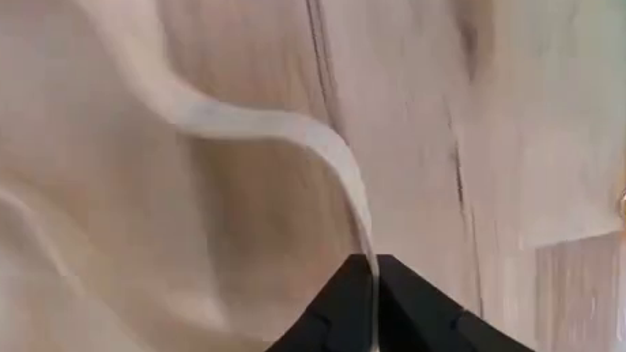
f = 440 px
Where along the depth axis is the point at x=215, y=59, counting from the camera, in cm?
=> 11.7 centimetres
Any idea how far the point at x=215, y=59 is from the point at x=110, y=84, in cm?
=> 2.7 centimetres
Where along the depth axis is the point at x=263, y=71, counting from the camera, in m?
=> 0.119 metres
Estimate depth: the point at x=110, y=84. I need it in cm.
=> 11.6 centimetres
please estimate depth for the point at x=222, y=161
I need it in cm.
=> 12.3 centimetres
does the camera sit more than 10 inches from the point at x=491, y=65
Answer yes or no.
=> no
